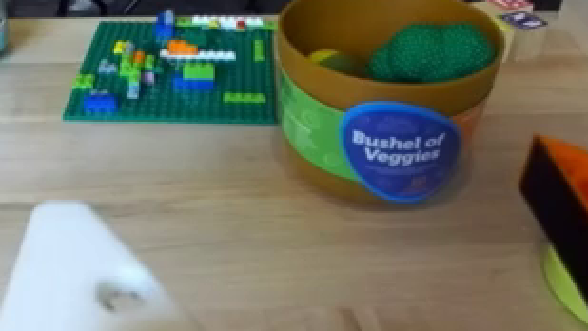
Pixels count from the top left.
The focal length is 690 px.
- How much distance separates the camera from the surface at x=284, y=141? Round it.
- 52 cm
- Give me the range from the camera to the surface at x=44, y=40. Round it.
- 62 cm
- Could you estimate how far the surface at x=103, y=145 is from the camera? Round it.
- 50 cm
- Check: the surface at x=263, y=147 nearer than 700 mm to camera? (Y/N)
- Y
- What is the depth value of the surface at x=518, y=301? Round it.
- 41 cm
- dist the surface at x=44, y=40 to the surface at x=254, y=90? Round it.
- 22 cm
